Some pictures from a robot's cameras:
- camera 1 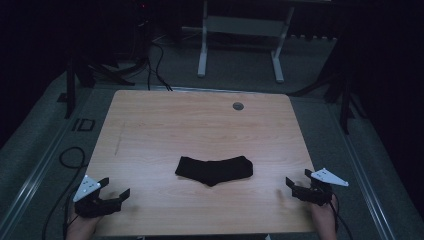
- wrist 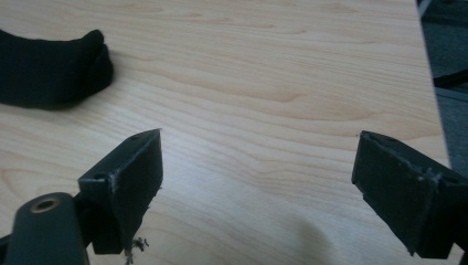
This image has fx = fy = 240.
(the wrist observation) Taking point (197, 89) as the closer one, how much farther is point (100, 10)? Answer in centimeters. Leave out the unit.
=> 10.0
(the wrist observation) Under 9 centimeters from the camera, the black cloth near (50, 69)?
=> Nope
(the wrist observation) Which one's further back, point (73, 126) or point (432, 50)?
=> point (432, 50)
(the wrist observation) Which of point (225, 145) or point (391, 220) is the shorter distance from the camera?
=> point (391, 220)
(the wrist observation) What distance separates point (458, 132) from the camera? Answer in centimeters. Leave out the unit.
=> 86.3
